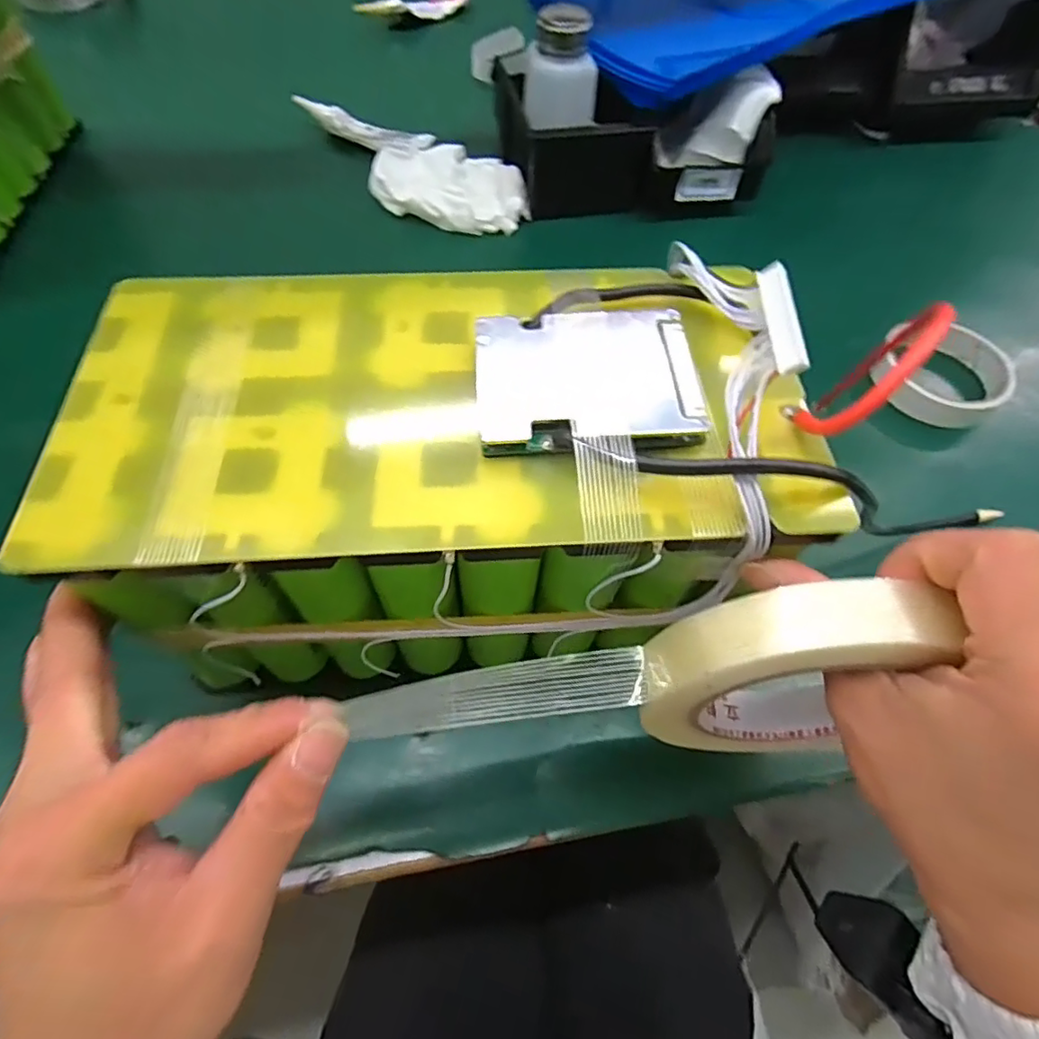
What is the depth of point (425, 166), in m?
0.52
